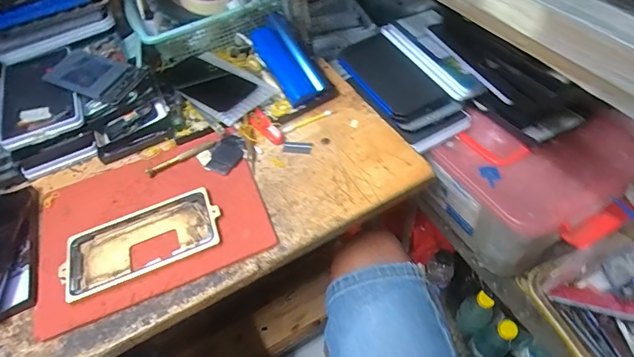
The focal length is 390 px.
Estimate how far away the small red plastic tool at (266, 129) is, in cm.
52.4
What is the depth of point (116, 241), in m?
0.429
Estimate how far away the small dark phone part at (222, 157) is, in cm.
50.8
